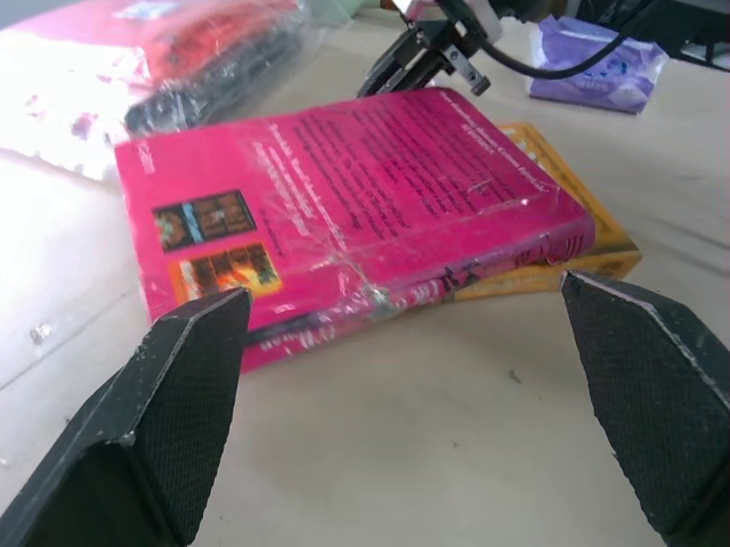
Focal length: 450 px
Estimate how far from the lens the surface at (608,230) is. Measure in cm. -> Around 26.0 cm.
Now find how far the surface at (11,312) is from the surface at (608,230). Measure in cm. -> They're about 31.7 cm apart.
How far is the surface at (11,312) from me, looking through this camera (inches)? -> The depth is 8.3 in.
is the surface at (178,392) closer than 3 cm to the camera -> Nope.
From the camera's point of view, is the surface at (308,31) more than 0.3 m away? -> Yep.
